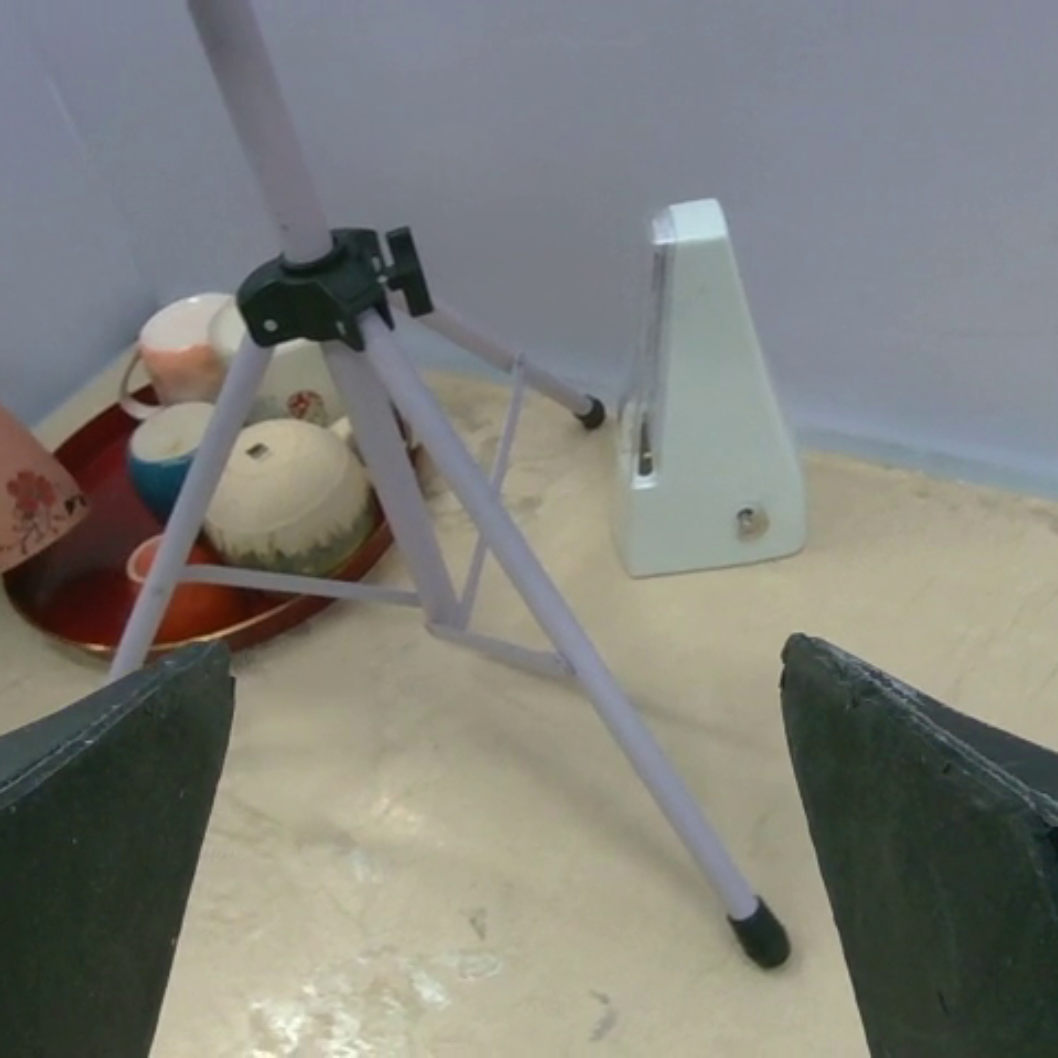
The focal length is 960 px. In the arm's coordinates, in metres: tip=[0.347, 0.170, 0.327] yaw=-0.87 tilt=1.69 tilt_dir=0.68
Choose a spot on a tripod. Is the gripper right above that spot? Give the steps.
Tripod: at (318, 296)
Where the gripper would land: below the picture
Gap right in the picture ~ -0.073 m
Gap up in the picture ~ 0.229 m
Picture right, in the arm's axes = (cos(yaw), sin(yaw)) = (cos(-0.87), sin(-0.87)) = (0.645, -0.764)
Picture up, in the arm's axes = (-sin(yaw), cos(yaw)) = (0.764, 0.645)
Move = gap right * picture right + gap up * picture up = -0.073 * (0.645, -0.764) + 0.229 * (0.764, 0.645) = (0.128, 0.203) m
Goal = tip + move = (0.347, 0.170) + (0.128, 0.203) = (0.475, 0.373) m
Length of the move = sqrt(0.128**2 + 0.203**2) = 0.240 m
Lined up (within 0.02 m)? 0.240 >= 0.02, so no
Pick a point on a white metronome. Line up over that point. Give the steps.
White metronome: at (708, 468)
Where the gripper would land: below the picture
Gap right in the picture ~ 0.074 m
Gap up in the picture ~ 0.321 m
Picture right, in the arm's axes = (cos(yaw), sin(yaw)) = (cos(-0.87), sin(-0.87)) = (0.645, -0.764)
Picture up, in the arm's axes = (-sin(yaw), cos(yaw)) = (0.764, 0.645)
Move = gap right * picture right + gap up * picture up = 0.074 * (0.645, -0.764) + 0.321 * (0.764, 0.645) = (0.293, 0.151) m
Goal = tip + move = (0.347, 0.170) + (0.293, 0.151) = (0.640, 0.321) m
Length of the move = sqrt(0.293**2 + 0.151**2) = 0.330 m
Already lined up (within 0.02 m)? 0.330 >= 0.02, so no
